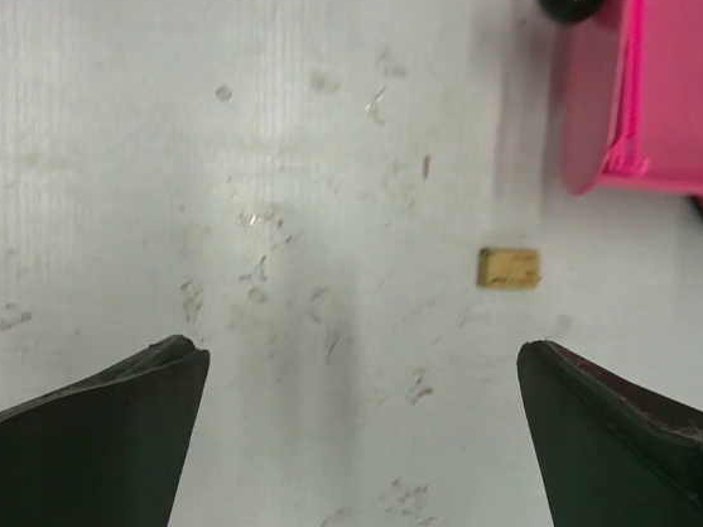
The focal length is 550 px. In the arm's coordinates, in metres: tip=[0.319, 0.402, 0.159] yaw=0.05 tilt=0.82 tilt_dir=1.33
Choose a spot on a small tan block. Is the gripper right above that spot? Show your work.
Small tan block: at (510, 266)
Where the gripper would land: (283, 293)
Gap right in the image ≈ 0.123 m
Gap up in the image ≈ 0.014 m
Image right, in the arm's axes = (cos(yaw), sin(yaw)) = (cos(0.05), sin(0.05)) = (0.999, 0.050)
Image up, in the arm's axes = (-sin(yaw), cos(yaw)) = (-0.050, 0.999)
Move = gap right × image right + gap up × image up = 0.123 × (0.999, 0.050) + 0.014 × (-0.050, 0.999) = (0.122, 0.020) m
New position = tip + move = (0.319, 0.402) + (0.122, 0.020) = (0.441, 0.422) m
Distance to move = √(0.122² + 0.020²) = 0.124 m
Lined up (within 0.02 m)? 0.124 ≥ 0.02, so no
